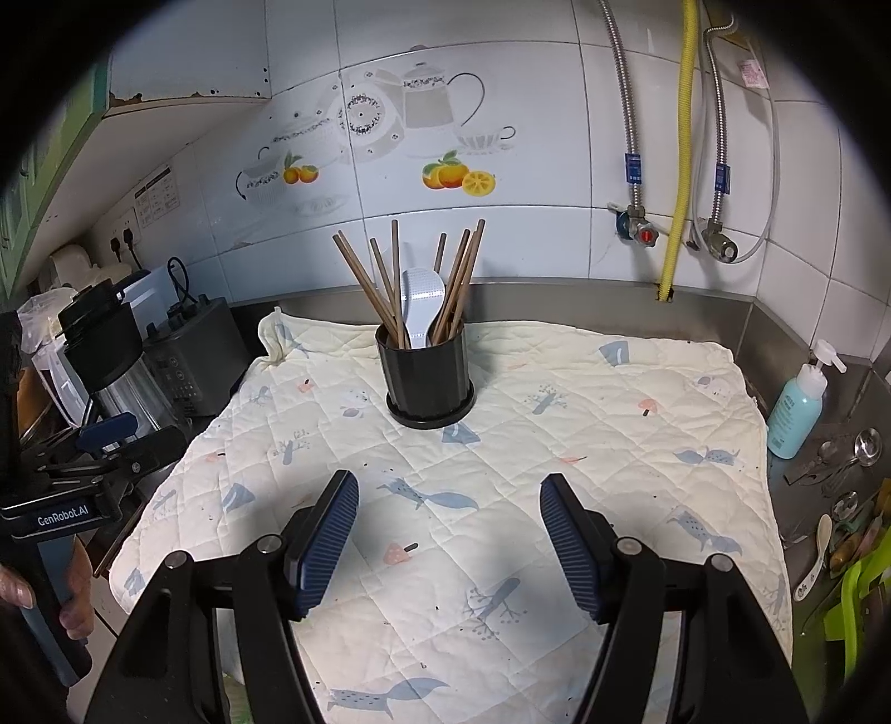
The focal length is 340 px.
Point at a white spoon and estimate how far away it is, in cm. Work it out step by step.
Location: (422, 285)
Endpoints: (402, 308), (440, 308)
Apparent size = 440 − 402 = 38 px
Physical size ≈ 4.6 cm
Distance from the camera = focal length × physical size / apparent size = 340 × 4.6 / 38 = 41.2 cm
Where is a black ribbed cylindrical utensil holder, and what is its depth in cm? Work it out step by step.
Location: (431, 393)
Endpoints: (386, 380), (467, 366)
Apparent size = √((467 − 386)² + (380 − 366)²) = 82 px
Physical size ≈ 9.5 cm
Distance from the camera = focal length × physical size / apparent size = 340 × 9.5 / 82 = 39.4 cm
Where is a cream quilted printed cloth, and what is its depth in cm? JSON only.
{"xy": [450, 617], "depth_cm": 22.7}
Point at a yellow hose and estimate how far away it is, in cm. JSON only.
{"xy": [672, 260], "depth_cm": 39.1}
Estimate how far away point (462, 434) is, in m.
0.396
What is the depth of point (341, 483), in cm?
9.9
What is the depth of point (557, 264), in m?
0.455
